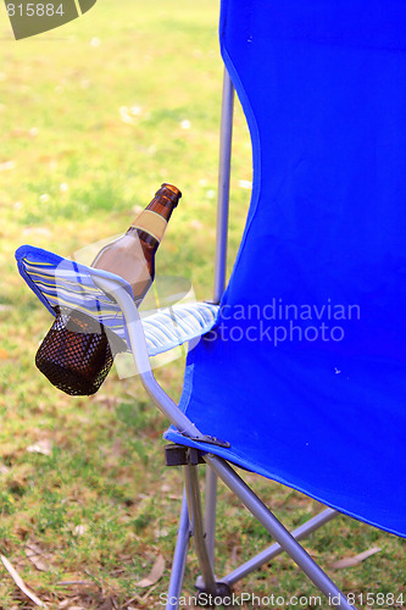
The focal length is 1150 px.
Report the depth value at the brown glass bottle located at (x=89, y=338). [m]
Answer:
1.119
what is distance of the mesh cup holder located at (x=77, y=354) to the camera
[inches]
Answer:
43.9
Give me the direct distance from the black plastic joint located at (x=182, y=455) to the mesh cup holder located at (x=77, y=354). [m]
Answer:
0.141
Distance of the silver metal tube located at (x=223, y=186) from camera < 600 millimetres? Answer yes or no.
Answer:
no
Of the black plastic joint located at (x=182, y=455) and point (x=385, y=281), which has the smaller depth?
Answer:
black plastic joint located at (x=182, y=455)
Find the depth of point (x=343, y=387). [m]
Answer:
1.316
